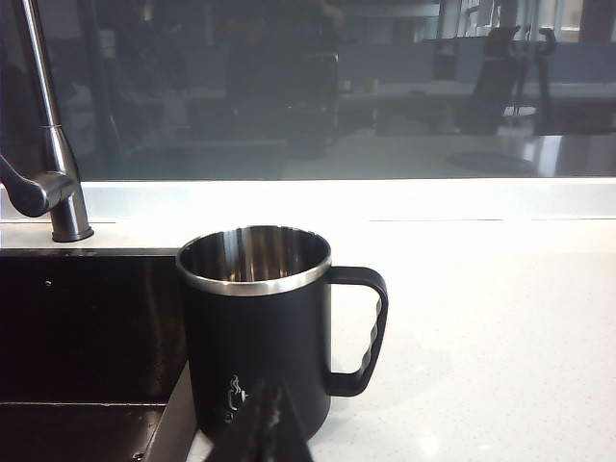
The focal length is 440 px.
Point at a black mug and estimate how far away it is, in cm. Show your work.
Position in the image: (266, 337)
Edges: (188, 344), (385, 319)
Apparent size = √((385 - 188)² + (344 - 319)²) = 199 px
Real size ≈ 10.5 cm
Distance = focal length · real size / apparent size = 440 · 10.5 / 199 = 23.2 cm
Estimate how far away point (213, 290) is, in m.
0.204
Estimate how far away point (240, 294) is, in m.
0.202
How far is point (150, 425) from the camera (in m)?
0.284
